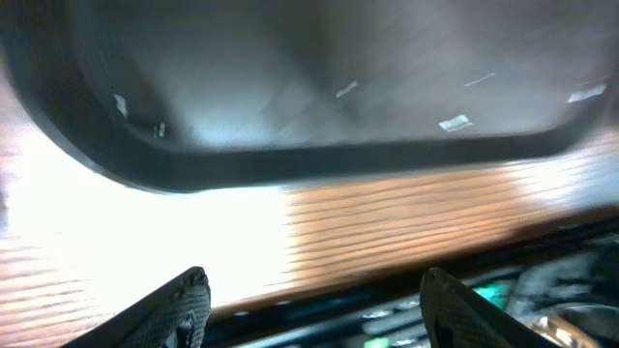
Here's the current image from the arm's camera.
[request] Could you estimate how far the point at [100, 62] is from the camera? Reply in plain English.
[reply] The distance between the lens and the point at [100, 62] is 0.108 m.
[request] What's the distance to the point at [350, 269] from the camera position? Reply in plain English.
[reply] The camera is separated from the point at [350, 269] by 0.202 m.
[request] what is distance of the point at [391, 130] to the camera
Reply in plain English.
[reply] The point at [391, 130] is at a depth of 0.166 m.
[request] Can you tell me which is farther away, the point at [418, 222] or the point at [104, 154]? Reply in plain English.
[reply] Of the point at [418, 222] and the point at [104, 154], the more remote from the camera is the point at [418, 222].
